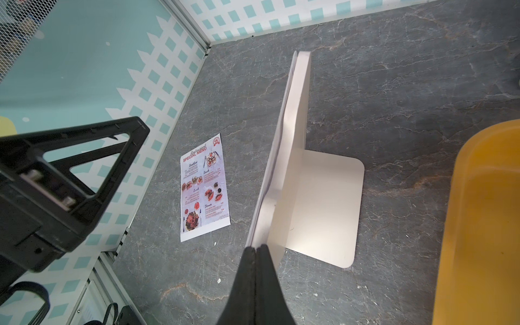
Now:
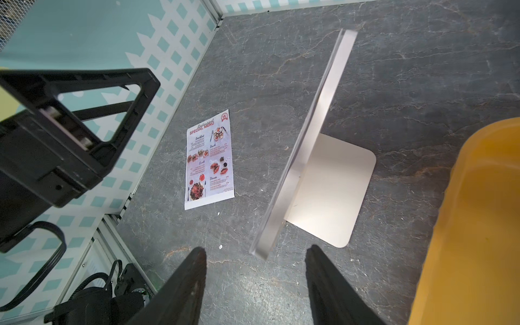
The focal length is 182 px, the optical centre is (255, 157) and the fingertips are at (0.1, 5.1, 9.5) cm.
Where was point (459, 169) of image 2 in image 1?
[459, 178]
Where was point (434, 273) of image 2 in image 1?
[449, 297]
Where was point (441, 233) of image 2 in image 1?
[450, 249]
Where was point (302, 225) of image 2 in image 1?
[302, 250]
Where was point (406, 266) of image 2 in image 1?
[418, 290]
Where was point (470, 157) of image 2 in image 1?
[468, 164]
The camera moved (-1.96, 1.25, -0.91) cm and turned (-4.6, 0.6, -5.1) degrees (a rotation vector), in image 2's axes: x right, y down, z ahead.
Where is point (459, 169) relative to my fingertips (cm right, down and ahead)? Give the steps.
Match in image 1: (459, 178)
Lens distortion: small, but non-square pixels can throw off triangulation
Depth: about 18.5 cm
Right of the camera = (x - centre x) * depth / focal length = (459 - 255) * 18.5 / 182 = 20.7 cm
Down from the camera = (y - centre y) * depth / focal length = (169 - 157) * 18.5 / 182 = 1.2 cm
Offset = (right, down, depth) - fingertips = (20.7, 1.2, 18.5) - (0.1, 5.1, 9.5) = (20.6, -3.9, 9.0) cm
Would the fingertips close on that exact spot? no
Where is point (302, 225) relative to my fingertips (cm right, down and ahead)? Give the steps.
Match in image 1: (302, 250)
Lens distortion: small
Without the rotation = (302, 250) rotated by (4.6, -0.6, 5.1) degrees = (291, 236)
Parallax in x = 291 - 302 = -11 px
Pixels from centre = 291 - 255 = 36 px
Depth = (focal length * move right - pixels from centre * move ahead) / parallax = (182 * (-1.96) - 36 * (-0.91)) / (-11) = (-356.72 - (-32.76)) / (-11) = -323.96 / (-11) = 29.5 cm
Right of the camera: about 7.6 cm
Down from the camera: about 10.2 cm
Offset = (right, down, depth) - fingertips = (7.6, 10.2, 29.5) - (0.1, 5.1, 9.5) = (7.5, 5.1, 20.0) cm
Would the fingertips close on that exact spot? no
